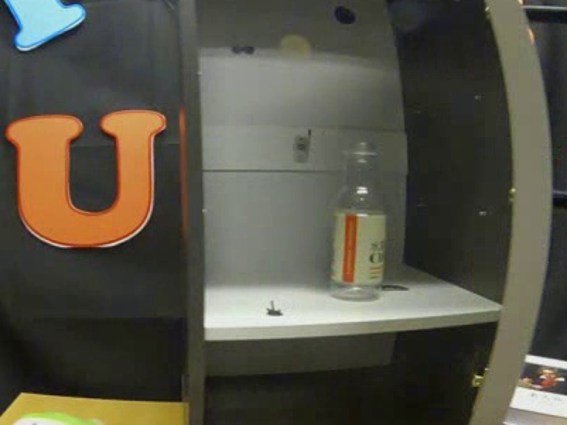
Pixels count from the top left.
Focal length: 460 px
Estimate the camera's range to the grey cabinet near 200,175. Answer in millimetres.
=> 383 mm
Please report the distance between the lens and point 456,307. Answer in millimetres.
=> 481 mm
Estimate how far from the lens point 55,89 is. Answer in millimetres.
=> 794 mm
